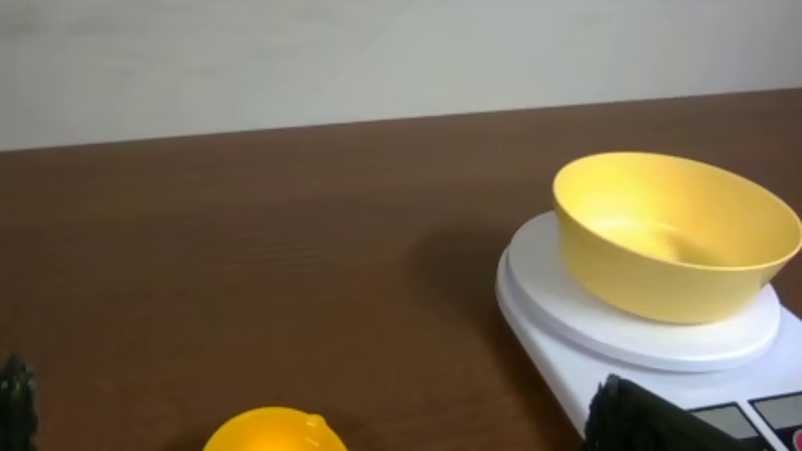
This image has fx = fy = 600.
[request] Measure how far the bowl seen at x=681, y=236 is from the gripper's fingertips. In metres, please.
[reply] 0.347 metres from the fingertips.
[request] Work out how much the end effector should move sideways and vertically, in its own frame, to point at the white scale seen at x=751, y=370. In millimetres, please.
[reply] Move the gripper 216 millimetres to the right and 138 millimetres down.
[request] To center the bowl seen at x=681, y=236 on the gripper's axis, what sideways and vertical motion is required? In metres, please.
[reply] To center the bowl seen at x=681, y=236 on the tool axis, the gripper moves 0.221 metres to the right and 0.111 metres down.
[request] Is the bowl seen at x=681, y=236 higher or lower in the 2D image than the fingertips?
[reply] In the 2D image, the bowl seen at x=681, y=236 appears higher than the fingertips.
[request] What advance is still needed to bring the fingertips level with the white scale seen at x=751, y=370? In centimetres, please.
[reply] 15.7 centimetres in the pointing direction.
